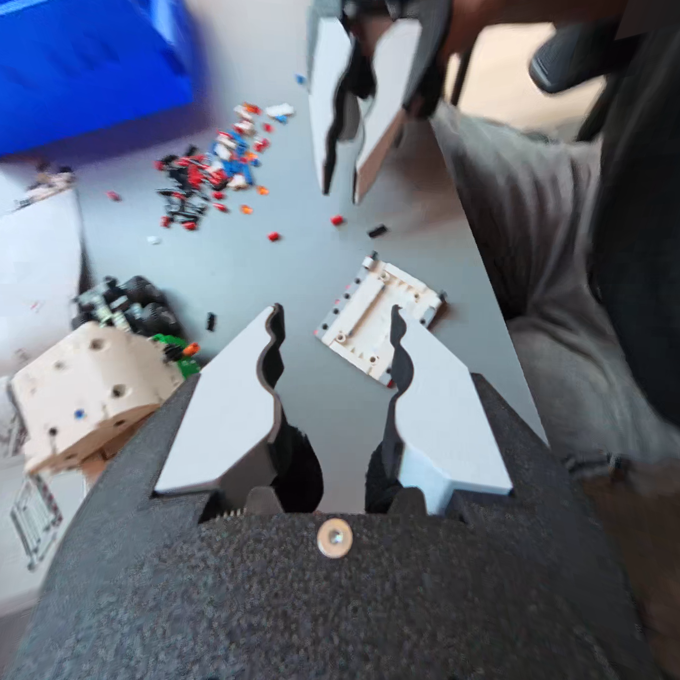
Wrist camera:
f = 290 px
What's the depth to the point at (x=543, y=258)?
Its depth is about 15.7 inches.
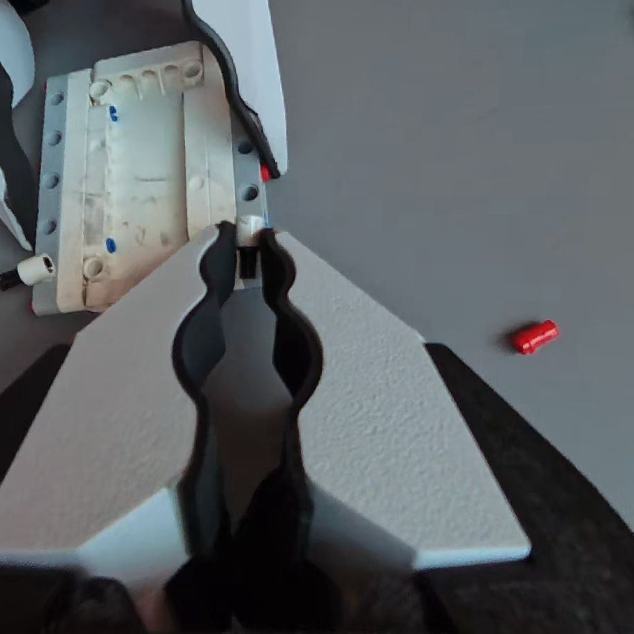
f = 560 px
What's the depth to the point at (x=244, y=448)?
Its depth is about 5.8 inches.
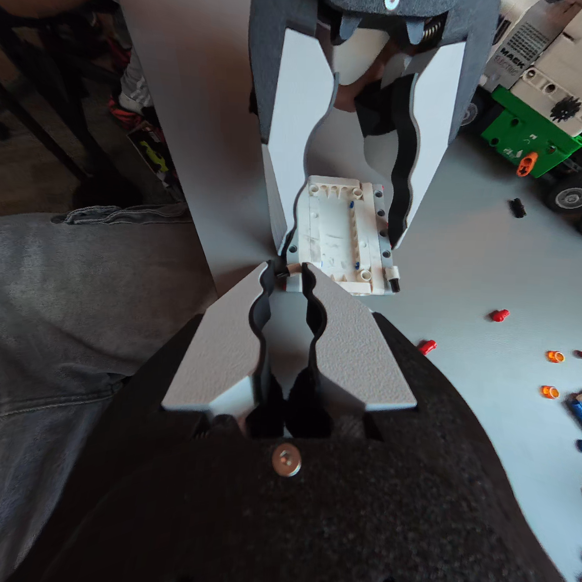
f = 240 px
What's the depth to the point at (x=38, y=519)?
Its depth is about 8.0 inches.
